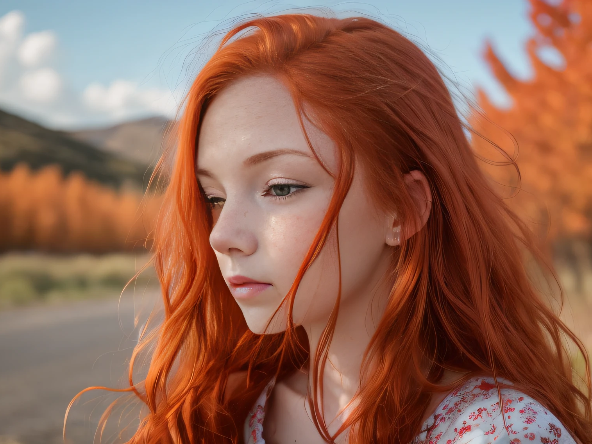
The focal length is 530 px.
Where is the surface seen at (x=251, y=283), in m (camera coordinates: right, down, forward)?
(-0.09, 0.13, 1.13)

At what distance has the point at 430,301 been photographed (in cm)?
121

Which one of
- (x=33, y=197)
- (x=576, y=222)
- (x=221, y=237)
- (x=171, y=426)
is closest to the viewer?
(x=221, y=237)

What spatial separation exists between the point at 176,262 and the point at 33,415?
192cm

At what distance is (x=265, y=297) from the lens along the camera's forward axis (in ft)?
3.69

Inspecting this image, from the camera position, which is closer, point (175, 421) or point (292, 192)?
point (292, 192)

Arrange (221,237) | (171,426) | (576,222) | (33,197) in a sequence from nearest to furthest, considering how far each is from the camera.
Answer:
1. (221,237)
2. (171,426)
3. (576,222)
4. (33,197)

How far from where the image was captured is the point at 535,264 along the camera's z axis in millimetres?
4009

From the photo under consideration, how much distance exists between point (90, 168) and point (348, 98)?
4.49 metres

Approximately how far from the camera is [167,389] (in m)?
1.49

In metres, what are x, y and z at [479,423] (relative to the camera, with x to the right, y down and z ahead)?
(0.34, 0.37, 0.96)

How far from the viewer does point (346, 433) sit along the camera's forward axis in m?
1.21

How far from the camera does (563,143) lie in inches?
129

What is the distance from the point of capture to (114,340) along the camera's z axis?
3.91m

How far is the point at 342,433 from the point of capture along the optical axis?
1.22 metres

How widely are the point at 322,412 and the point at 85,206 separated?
425 cm

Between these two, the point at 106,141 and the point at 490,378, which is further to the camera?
the point at 106,141

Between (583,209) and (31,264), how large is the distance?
398cm

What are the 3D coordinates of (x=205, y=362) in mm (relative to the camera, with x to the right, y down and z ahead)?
(-251, 389, 1480)

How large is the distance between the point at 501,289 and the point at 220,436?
82 centimetres

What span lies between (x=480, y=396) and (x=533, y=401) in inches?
3.8

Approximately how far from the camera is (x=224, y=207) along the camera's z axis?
3.74 feet
